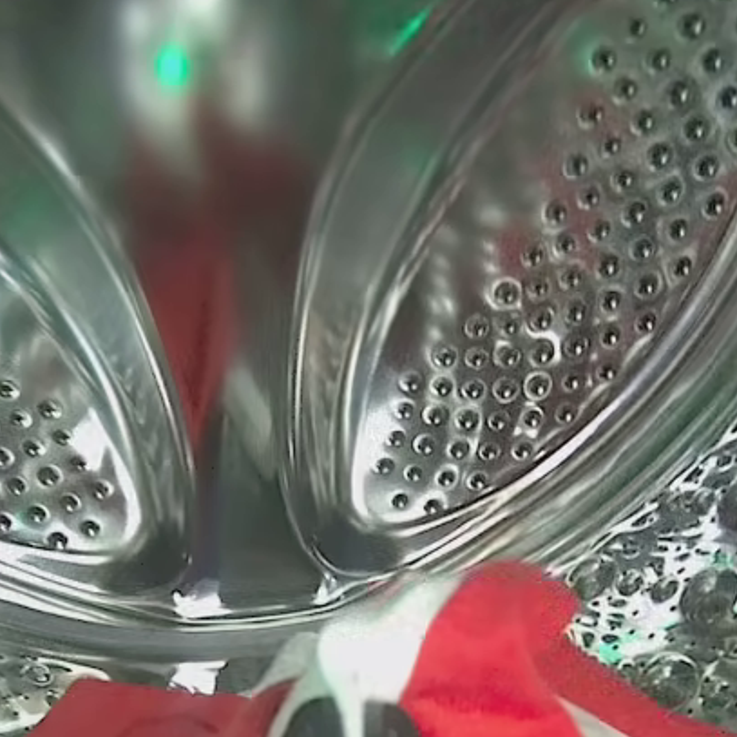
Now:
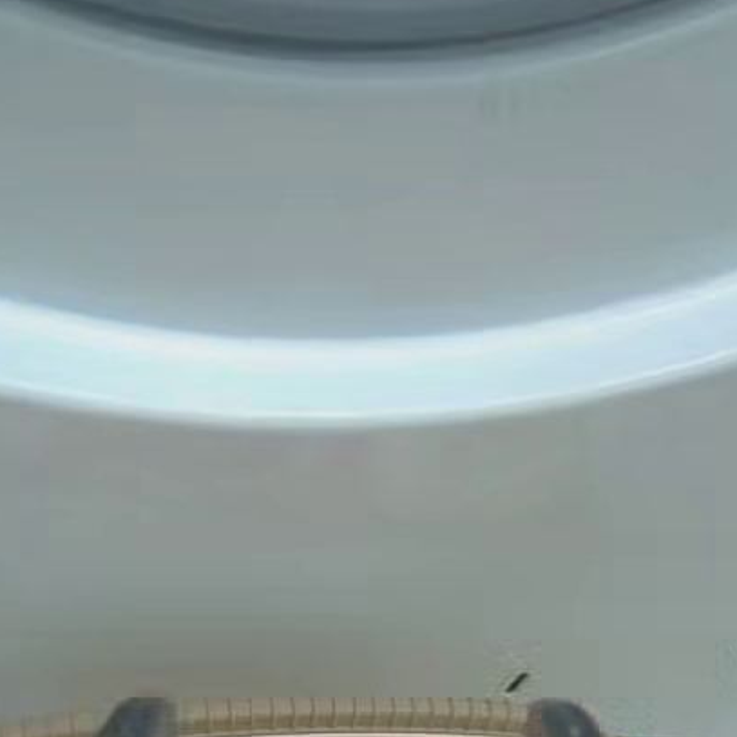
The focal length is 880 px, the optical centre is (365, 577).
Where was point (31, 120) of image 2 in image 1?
out of view
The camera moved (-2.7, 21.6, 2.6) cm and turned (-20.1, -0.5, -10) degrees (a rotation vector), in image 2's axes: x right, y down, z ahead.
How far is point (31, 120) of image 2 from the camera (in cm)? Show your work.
Same point in image 1: out of view, so can't triangulate
Estimated depth ≈ 15.2 cm
